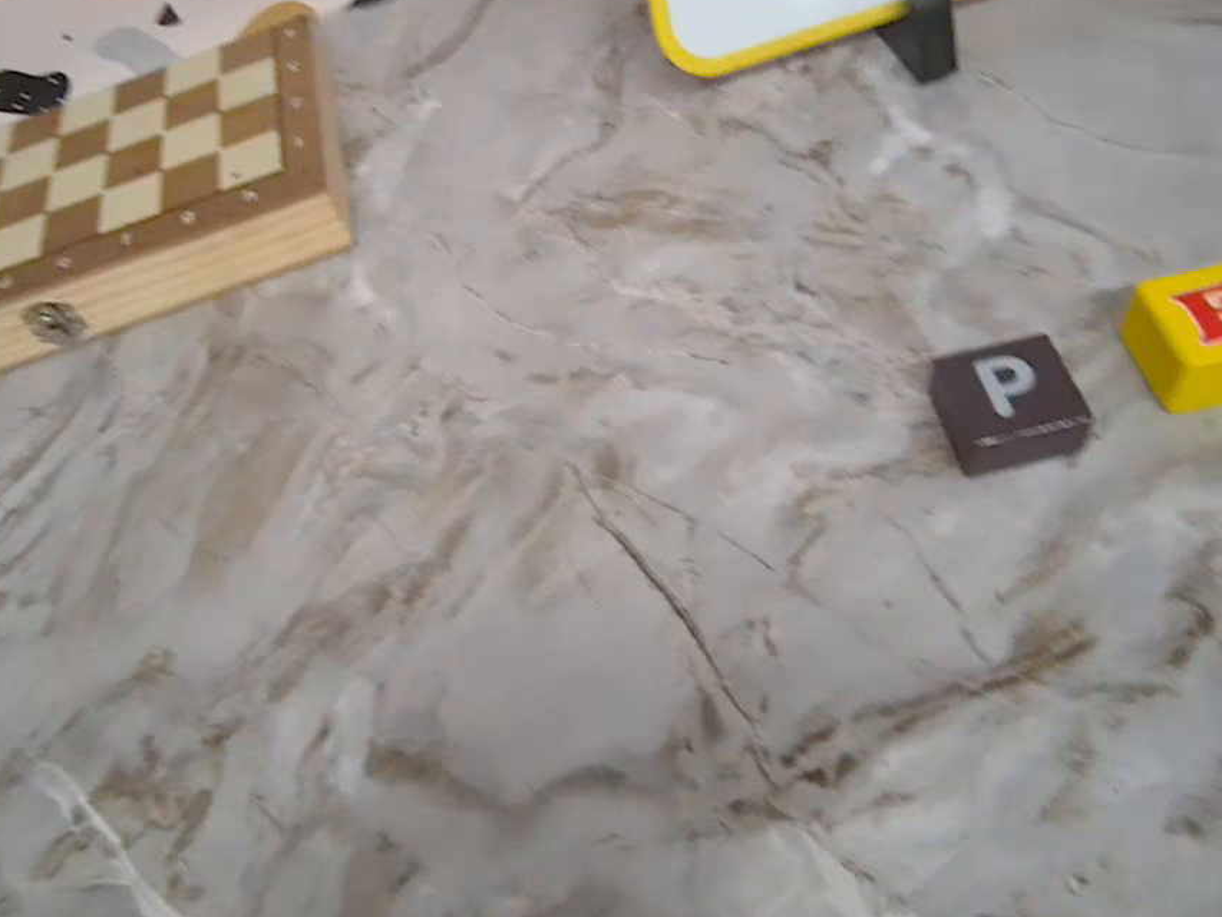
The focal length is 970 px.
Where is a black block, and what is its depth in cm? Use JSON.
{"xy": [1013, 412], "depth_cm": 25.1}
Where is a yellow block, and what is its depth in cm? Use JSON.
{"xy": [1214, 335], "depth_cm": 24.4}
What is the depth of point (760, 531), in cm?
26.6
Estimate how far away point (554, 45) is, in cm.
41.6
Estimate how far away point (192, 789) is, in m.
0.266
